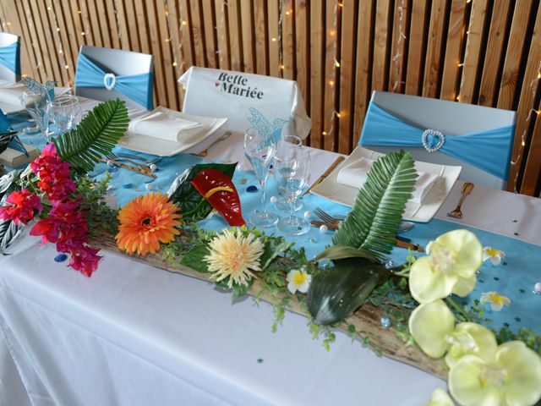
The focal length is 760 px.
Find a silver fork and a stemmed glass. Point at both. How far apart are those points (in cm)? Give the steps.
Silver fork: pixel (342, 217), depth ≈ 156.9 cm
Stemmed glass: pixel (261, 166), depth ≈ 153.6 cm
Difference in the image plane ≈ 19.6 cm
Depth difference = 156.9 - 153.6 = 3.3 cm
Distance = √(difference in the image plane² + depth difference²) = √(19.6² + 3.3²) = 19.9 cm
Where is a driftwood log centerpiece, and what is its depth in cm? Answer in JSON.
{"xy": [357, 318], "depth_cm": 125.3}
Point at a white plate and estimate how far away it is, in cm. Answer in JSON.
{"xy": [412, 207], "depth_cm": 154.1}
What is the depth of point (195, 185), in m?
1.468
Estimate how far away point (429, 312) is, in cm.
108.7
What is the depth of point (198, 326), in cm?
134.0
